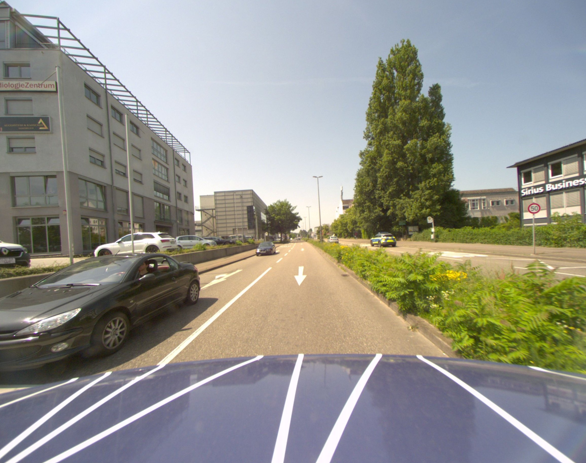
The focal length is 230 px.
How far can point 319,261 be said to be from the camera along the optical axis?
48.9ft

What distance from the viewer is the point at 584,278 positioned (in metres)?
7.14

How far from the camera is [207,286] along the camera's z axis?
886cm

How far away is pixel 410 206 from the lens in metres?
33.1

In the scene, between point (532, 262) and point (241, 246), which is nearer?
point (532, 262)

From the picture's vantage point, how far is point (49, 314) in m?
2.96

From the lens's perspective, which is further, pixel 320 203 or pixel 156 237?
pixel 320 203

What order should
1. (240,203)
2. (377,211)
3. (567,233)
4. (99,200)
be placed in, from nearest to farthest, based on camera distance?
(567,233) < (99,200) < (377,211) < (240,203)

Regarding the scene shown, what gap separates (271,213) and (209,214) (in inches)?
736

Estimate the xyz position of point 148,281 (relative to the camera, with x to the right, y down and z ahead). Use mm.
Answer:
(-2875, 1003, 4668)

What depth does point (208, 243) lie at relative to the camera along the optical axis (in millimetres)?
23063

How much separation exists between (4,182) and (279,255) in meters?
22.1

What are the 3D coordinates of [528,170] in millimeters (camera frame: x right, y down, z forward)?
(30240, -7721, 28653)

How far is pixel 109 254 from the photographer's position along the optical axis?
14486 mm

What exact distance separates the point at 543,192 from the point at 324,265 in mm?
32220

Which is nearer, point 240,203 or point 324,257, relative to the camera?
point 324,257

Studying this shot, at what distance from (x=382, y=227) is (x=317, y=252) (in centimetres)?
2161

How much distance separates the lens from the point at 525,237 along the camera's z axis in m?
16.5

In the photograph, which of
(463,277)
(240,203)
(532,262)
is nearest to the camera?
(463,277)

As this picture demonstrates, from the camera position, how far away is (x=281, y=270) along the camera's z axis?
1201 centimetres

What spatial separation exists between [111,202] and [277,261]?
737 inches

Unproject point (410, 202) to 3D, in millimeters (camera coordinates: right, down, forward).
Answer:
(17402, -4218, 33506)

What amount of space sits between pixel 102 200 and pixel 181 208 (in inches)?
697
